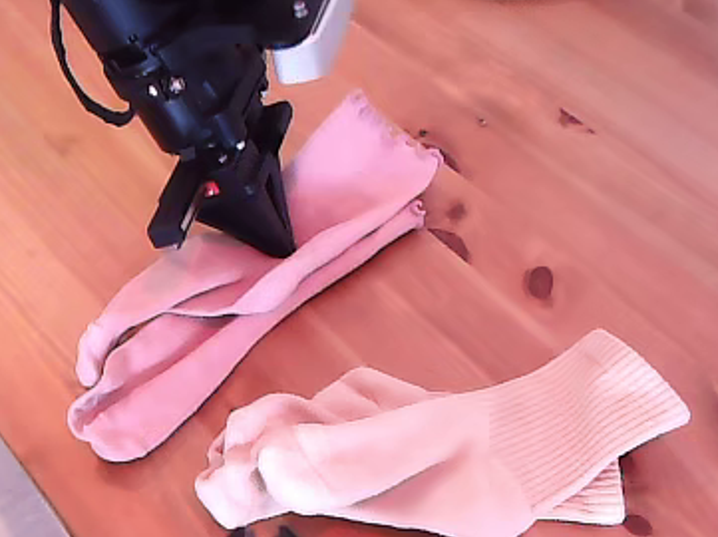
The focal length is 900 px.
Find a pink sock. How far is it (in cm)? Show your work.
Location: (466, 466)
Edges: (200, 494), (687, 414)
Apparent size = √((687 - 200)² + (494 - 414)²) = 494 px
True size ≈ 23.6 cm
Distance = focal length · true size / apparent size = 900 · 23.6 / 494 = 43.0 cm
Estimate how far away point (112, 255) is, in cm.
53.2
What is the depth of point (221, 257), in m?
0.515
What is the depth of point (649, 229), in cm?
53.6
